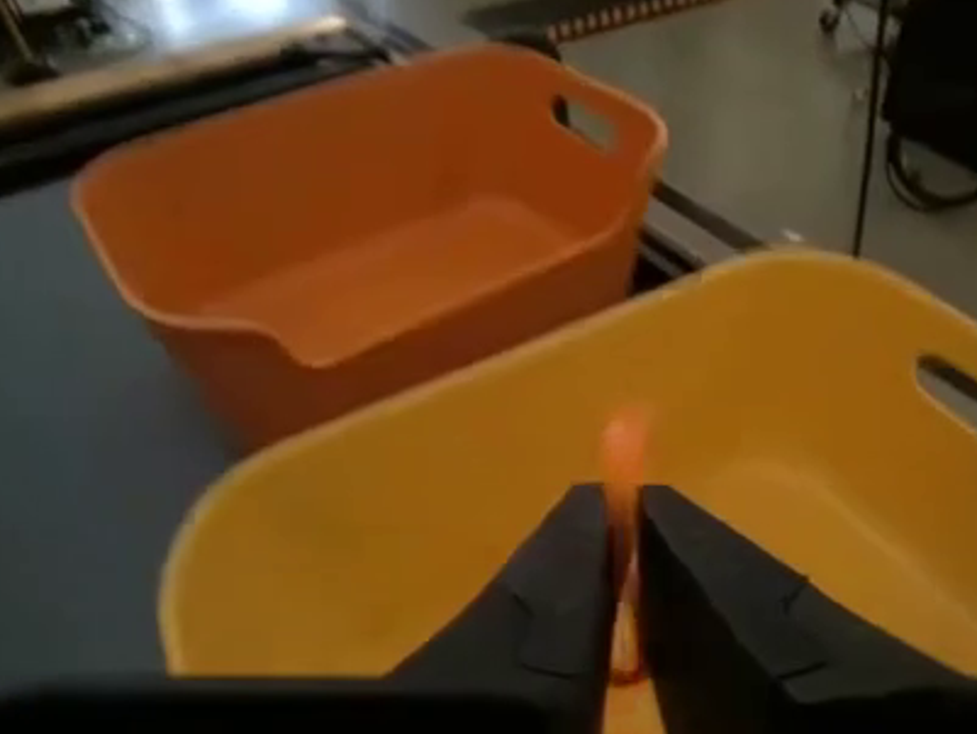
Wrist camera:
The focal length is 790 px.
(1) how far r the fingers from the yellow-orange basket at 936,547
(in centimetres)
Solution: The fingertips are 16.5 cm from the yellow-orange basket at 936,547.
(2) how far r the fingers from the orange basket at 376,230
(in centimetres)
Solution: The fingertips are 30.7 cm from the orange basket at 376,230.
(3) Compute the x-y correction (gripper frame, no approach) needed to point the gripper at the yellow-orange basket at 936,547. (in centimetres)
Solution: The sideways and vertical offset from the gripper's axis to the yellow-orange basket at 936,547 is 10.4 cm to the right and 7.3 cm down.
